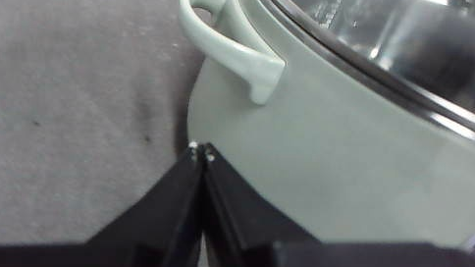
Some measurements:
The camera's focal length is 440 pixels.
> Tell me the horizontal and vertical moves to align the end effector with the pot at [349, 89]. Tell me briefly.
0.057m right and 0.004m up, roughly.
> Would a 0.02m advance of the TCP along its approach vector fall short of the pot?
yes
